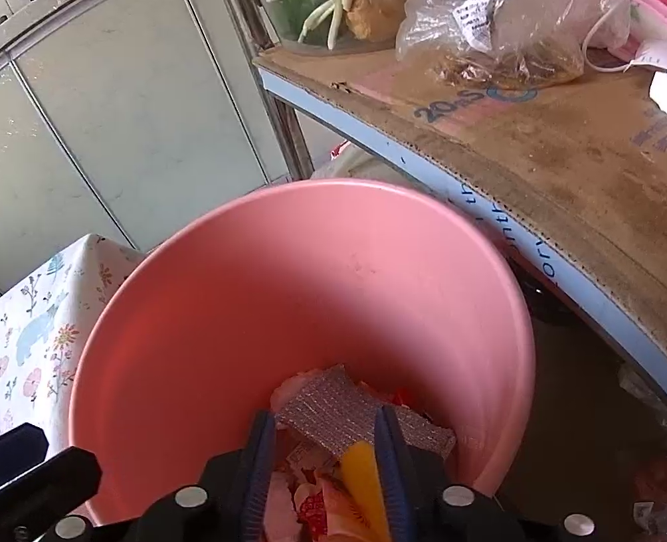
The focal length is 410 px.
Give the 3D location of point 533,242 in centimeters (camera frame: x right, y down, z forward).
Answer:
(9.4, -1.5, 17.6)

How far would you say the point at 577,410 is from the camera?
1.205 ft

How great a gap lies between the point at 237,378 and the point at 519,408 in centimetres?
23.1

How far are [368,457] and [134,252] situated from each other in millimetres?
250

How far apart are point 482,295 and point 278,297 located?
153 millimetres

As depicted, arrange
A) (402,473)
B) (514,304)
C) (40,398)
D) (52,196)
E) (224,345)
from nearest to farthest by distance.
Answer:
(402,473), (514,304), (40,398), (224,345), (52,196)

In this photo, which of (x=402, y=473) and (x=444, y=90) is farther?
(x=444, y=90)

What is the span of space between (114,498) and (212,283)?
150 millimetres

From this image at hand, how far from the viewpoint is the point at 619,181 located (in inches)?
5.70

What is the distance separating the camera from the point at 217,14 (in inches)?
29.69

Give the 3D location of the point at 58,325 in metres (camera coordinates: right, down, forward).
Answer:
(-0.183, 0.032, 0.227)

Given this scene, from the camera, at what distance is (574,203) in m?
0.145

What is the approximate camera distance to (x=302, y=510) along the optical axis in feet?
0.836

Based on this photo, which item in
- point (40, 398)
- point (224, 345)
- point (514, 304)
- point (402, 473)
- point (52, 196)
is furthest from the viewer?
point (52, 196)

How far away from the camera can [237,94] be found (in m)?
0.893

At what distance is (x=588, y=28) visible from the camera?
18.2 centimetres

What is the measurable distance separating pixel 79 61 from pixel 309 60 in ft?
2.154

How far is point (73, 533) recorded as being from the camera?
56 millimetres

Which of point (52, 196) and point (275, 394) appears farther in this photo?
point (52, 196)

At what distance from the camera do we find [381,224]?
0.240 m

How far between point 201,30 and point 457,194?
2.678 ft

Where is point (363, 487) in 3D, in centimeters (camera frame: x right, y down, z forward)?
(1.9, 13.6, 23.3)
